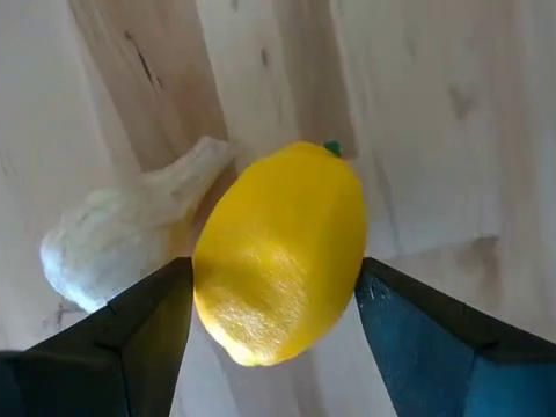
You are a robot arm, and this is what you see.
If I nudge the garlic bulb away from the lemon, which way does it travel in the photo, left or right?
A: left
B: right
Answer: A
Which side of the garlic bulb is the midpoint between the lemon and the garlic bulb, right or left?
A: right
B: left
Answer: A
